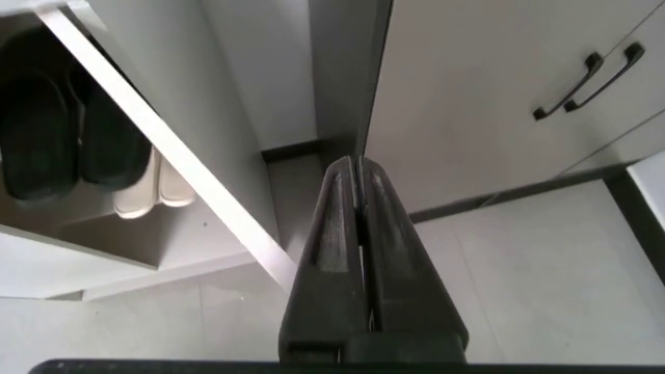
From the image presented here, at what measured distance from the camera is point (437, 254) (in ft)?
3.404

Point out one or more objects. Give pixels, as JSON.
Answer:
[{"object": "black slippers", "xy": [62, 124]}]

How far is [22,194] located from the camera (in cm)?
36.8
